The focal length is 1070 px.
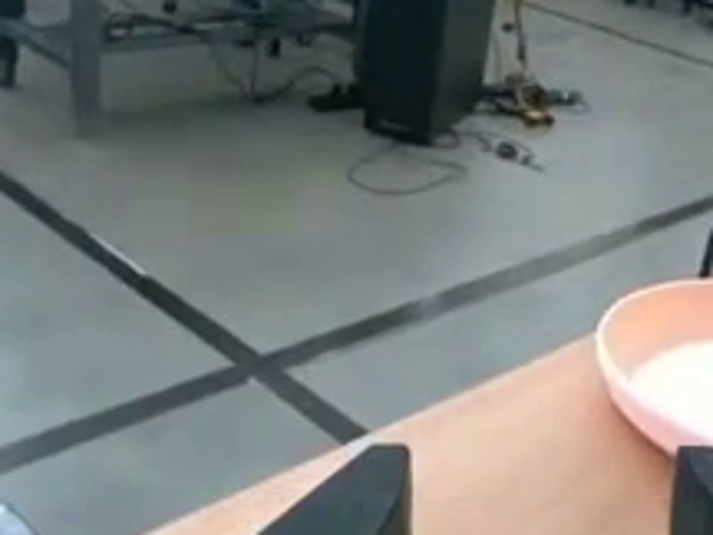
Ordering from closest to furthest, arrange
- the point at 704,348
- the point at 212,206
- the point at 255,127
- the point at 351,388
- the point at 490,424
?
the point at 490,424 → the point at 704,348 → the point at 351,388 → the point at 212,206 → the point at 255,127

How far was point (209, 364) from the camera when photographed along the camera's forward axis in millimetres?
2366

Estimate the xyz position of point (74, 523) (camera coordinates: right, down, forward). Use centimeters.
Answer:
(-47.9, 44.0, 186.9)

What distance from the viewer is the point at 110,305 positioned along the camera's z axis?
8.437 feet

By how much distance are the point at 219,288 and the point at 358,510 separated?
2622 mm

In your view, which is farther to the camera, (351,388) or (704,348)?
(351,388)

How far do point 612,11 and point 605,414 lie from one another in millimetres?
5811

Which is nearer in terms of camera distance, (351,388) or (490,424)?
(490,424)

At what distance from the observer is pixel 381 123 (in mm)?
3906

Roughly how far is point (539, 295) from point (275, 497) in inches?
98.74

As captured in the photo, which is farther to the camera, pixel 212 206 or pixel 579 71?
pixel 579 71

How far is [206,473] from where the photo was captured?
2.025m

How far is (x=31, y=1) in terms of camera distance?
422.9 centimetres

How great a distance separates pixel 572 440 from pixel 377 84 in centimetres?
352.8

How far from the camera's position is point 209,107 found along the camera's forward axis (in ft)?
12.838

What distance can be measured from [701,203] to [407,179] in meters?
1.006

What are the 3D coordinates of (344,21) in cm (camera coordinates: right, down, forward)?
(-3.7, -102.2, 452.9)

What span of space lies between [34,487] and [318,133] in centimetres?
207.5

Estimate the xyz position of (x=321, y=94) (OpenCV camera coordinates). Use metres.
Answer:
(-0.124, -0.669, 4.211)

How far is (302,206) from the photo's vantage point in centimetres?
319.9

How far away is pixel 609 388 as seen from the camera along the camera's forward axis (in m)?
0.452

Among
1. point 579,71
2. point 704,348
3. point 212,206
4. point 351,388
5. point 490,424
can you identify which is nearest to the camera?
point 490,424

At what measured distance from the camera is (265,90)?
4.187 metres
